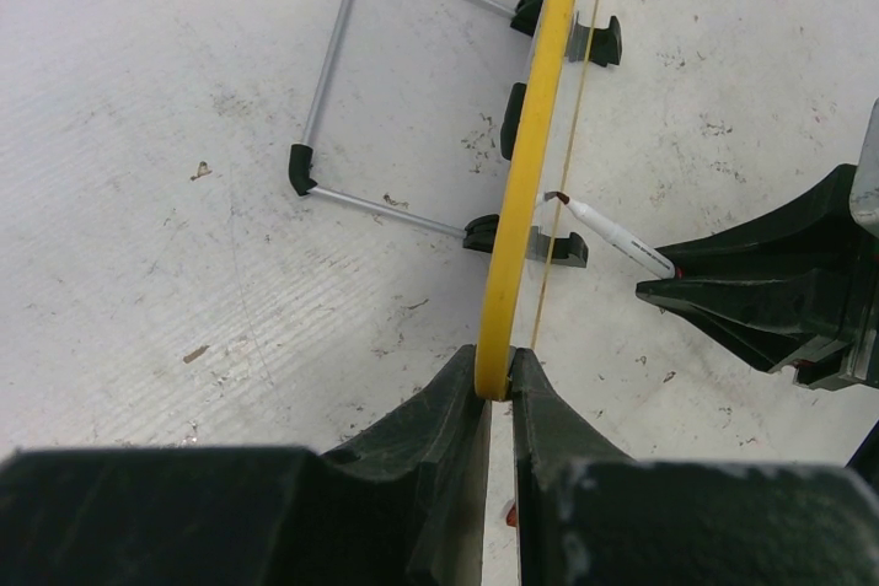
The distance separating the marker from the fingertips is 4.9 inches.
